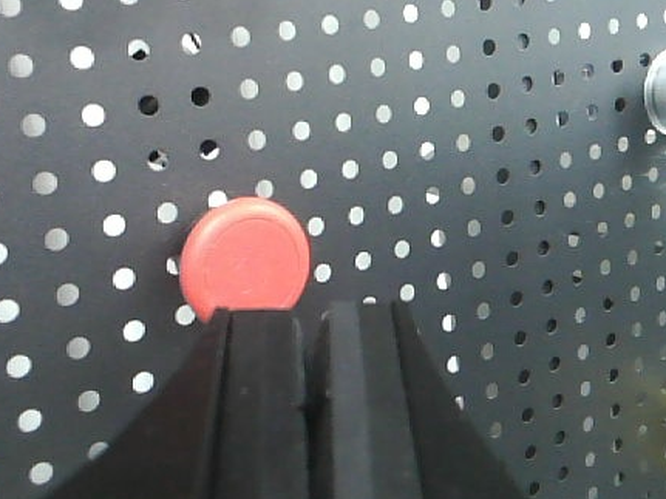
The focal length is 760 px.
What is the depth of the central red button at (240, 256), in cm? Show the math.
Actual size ≈ 3.9 cm
Edge pixels: (180, 264), (309, 247)
Size in the image = √((309 − 180)² + (264 − 247)²) = 130 px
Distance from the camera = focal length × actual size ÷ size in the image = 760 × 3.9 ÷ 130 = 22.8 cm
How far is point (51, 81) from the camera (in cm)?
20.5
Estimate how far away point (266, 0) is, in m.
0.233
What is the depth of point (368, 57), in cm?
25.3
